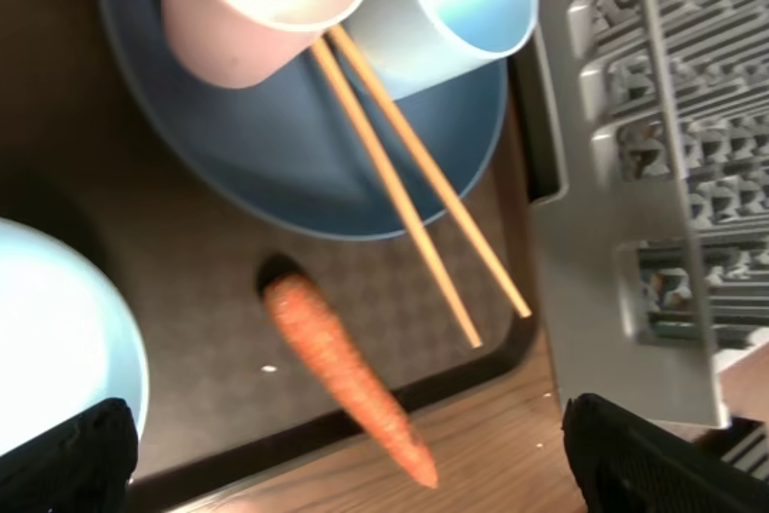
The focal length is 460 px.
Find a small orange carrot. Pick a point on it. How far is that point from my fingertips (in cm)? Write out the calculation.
Where the fingertips would meet: at (342, 421), depth ≈ 9.5 cm
Small orange carrot: at (304, 315), depth ≈ 21.4 cm
Ahead = object depth − fingertip depth = 21.4 − 9.5 = 11.9 cm
Right of the fingertips ≈ -1.9 cm
Down from the fingertips ≈ -0.7 cm
Total distance = √(ahead² + right² + down²) = √(11.9² + (-1.9)² + (-0.7)²) = 12.1 cm
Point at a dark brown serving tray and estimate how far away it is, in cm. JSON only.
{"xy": [44, 156], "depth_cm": 19.3}
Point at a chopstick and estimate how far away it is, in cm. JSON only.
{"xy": [345, 43], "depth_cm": 22.8}
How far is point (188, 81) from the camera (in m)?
0.212
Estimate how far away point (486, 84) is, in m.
0.260
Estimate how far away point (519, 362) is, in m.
0.304
